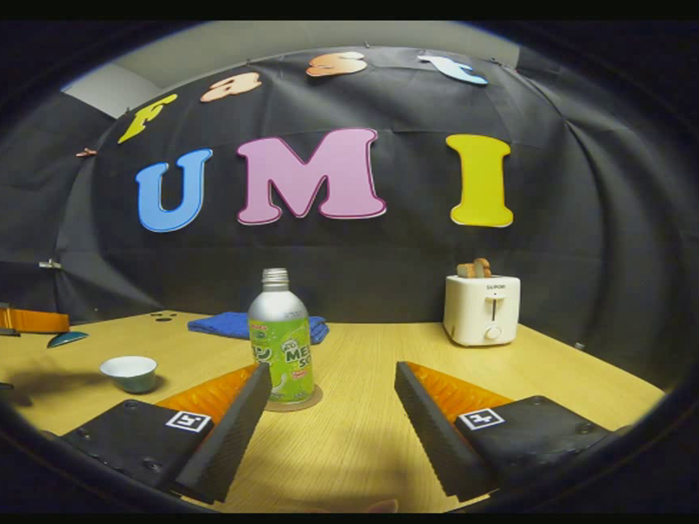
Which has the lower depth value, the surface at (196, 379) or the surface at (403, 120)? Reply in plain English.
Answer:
The surface at (196, 379) is in front.
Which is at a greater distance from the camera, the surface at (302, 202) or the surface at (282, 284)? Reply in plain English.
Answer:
Looks like the surface at (302, 202).
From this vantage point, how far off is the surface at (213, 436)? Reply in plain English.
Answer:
I'd say 5 cm.
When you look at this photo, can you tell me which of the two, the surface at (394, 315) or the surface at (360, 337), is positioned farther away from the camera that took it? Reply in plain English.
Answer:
The surface at (394, 315) is deeper.
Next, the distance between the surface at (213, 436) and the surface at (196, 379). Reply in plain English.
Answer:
About 27 cm, straight-line.
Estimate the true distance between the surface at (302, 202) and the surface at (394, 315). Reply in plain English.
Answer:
About 38 cm, straight-line.
